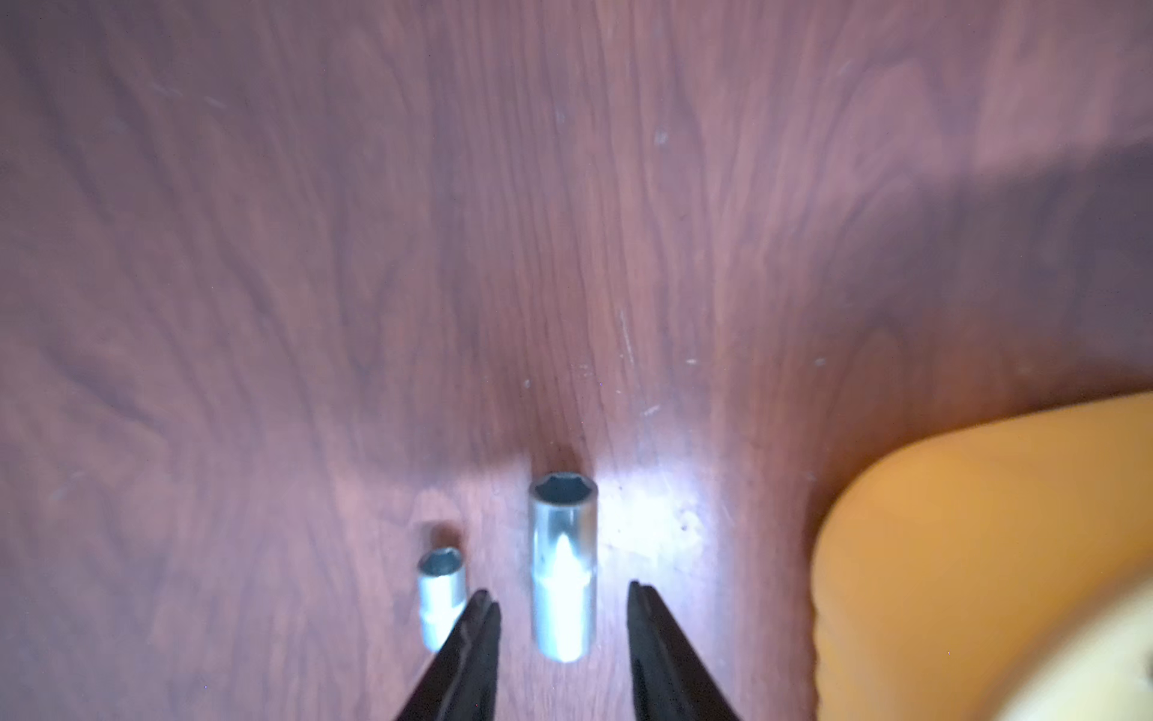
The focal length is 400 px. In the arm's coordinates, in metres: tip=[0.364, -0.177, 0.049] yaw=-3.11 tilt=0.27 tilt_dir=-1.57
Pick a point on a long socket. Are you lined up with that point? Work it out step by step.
Long socket: at (563, 562)
Where the gripper would land: (568, 554)
Error right in the picture ≈ -0.001 m
Error up in the picture ≈ -0.002 m
Picture right, in the arm's axes = (cos(yaw), sin(yaw)) = (cos(-3.11), sin(-3.11)) = (-1.000, -0.032)
Picture up, in the arm's axes = (-sin(yaw), cos(yaw)) = (0.032, -1.000)
Move = error right × picture right + error up × picture up = -0.001 × (-1.000, -0.032) + (-0.002) × (0.032, -1.000) = (0.001, 0.002) m
Target = tip + move = (0.364, -0.177) + (0.001, 0.002) = (0.365, -0.175) m
Length of the move = √(0.001² + 0.002²) = 0.002 m
Lined up (within 0.02 m)? 0.002 < 0.02, so yes
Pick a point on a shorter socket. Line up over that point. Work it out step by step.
Shorter socket: at (441, 592)
Where the gripper would land: (568, 554)
Error right in the picture ≈ -0.037 m
Error up in the picture ≈ -0.015 m
Picture right, in the arm's axes = (cos(yaw), sin(yaw)) = (cos(-3.11), sin(-3.11)) = (-1.000, -0.032)
Picture up, in the arm's axes = (-sin(yaw), cos(yaw)) = (0.032, -1.000)
Move = error right × picture right + error up × picture up = -0.037 × (-1.000, -0.032) + (-0.015) × (0.032, -1.000) = (0.037, 0.016) m
Target = tip + move = (0.364, -0.177) + (0.037, 0.016) = (0.401, -0.161) m
Length of the move = √(0.037² + 0.016²) = 0.040 m
Lined up before the move (within 0.02 m)? 0.040 ≥ 0.02, so no
